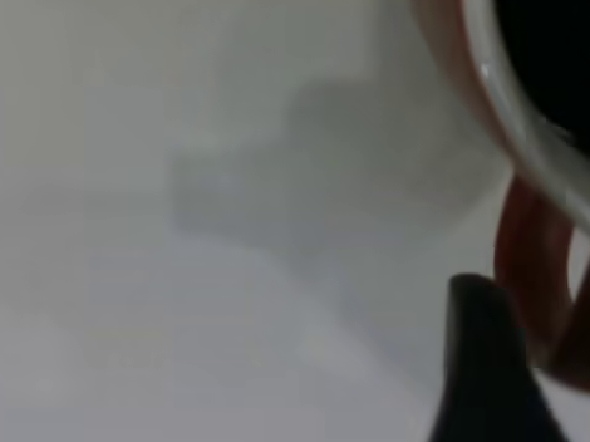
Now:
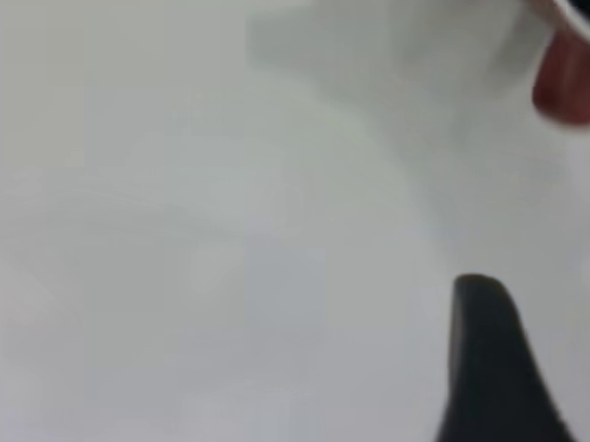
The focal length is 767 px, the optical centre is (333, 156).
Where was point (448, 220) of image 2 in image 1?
out of view
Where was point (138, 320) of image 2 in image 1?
[220, 288]
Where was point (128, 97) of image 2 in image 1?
out of view
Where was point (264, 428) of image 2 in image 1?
out of view
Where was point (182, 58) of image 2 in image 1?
out of view
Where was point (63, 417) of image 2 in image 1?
out of view
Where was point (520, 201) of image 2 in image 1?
out of view
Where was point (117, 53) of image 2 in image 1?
out of view
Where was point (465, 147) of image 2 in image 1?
out of view
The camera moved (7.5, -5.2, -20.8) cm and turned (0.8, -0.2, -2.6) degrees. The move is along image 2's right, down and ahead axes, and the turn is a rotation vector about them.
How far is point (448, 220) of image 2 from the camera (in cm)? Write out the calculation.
Same point in image 1: out of view, so can't triangulate
Depth ≈ 38.8 cm
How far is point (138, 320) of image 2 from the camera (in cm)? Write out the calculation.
Same point in image 1: (220, 288)
Lens distortion: small
Corrected for the turn = (220, 288) rotated by (-0.8, 0.2, 2.6) degrees = (216, 294)
Shift in x = 216 − 138 = 78 px
Pixels from centre = 216 − 333 = -117 px
Depth = (focal length × move right − pixels from centre × move ahead) ÷ shift = (767 × 7.5 − (-117) × (-20.8)) ÷ 78 = (5752.5 − 2433.6) ÷ 78 = 3318.9 ÷ 78 = 42.6 cm
